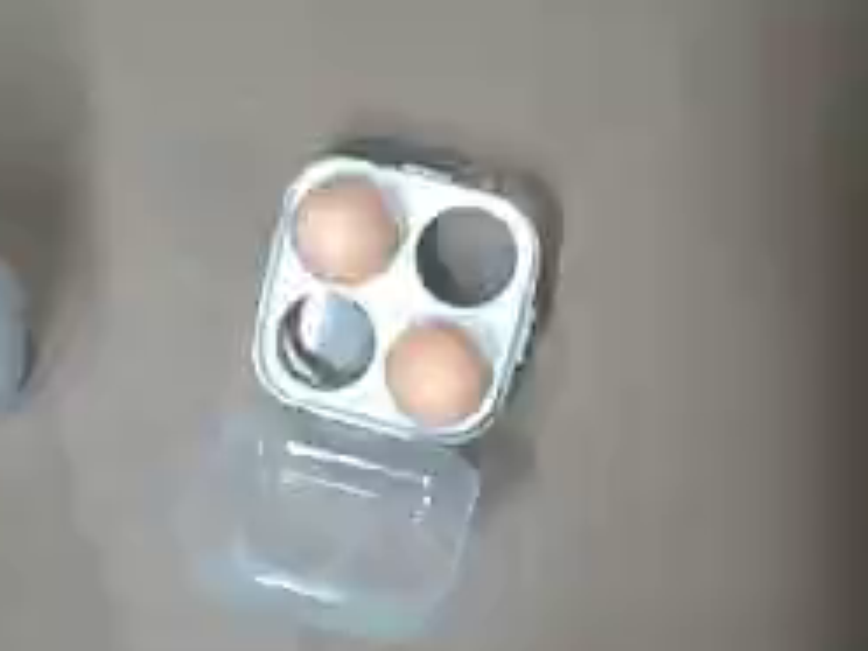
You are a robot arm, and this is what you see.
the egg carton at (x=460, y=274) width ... 11.0 centimetres
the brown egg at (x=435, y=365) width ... 4.2 centimetres
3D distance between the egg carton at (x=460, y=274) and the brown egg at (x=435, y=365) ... 4.7 centimetres
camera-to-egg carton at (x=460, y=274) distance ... 56.2 centimetres
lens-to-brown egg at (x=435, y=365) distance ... 53.9 centimetres
